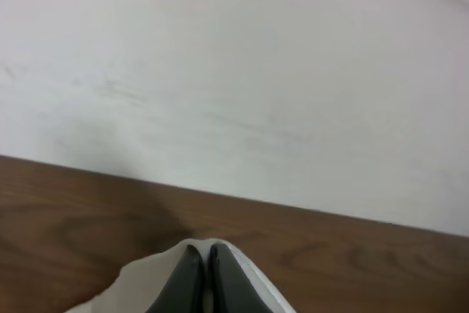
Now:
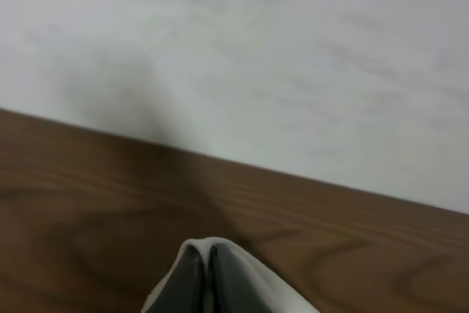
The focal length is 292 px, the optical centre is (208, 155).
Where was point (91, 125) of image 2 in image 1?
[79, 166]
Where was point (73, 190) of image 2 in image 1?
[68, 206]
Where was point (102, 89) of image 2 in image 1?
[86, 144]
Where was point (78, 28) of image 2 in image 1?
[74, 112]
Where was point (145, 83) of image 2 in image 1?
[112, 140]
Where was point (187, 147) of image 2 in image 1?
[142, 178]
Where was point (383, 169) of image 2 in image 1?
[273, 186]
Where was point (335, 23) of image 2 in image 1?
[210, 105]
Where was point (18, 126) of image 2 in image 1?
[32, 168]
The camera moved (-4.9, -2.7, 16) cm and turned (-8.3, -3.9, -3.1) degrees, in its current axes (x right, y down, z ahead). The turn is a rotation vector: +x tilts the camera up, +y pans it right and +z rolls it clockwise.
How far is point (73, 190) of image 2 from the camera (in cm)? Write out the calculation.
Same point in image 1: (68, 206)
Lens distortion: small
With the camera's turn undone = (68, 206) rotated by (8.3, 3.9, 3.1) degrees = (92, 156)
Shift in y = 156 - 190 = -34 px
Pixels from centre = 156 - 155 = 1 px
Depth = (focal length * move down - pixels from centre * move ahead) / shift = (292 * (-2.7) - 1 * 16) / (-34) = (-788.4 - 16) / (-34) = -804.4 / (-34) = 23.7 cm
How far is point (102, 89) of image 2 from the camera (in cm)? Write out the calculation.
Same point in image 1: (86, 144)
Lens distortion: small
With the camera's turn undone = (86, 144) rotated by (8.3, 3.9, 3.1) degrees = (109, 96)
Shift in x = 109 - 102 = 7 px, too small to triangulate
Depth: about 22.8 cm
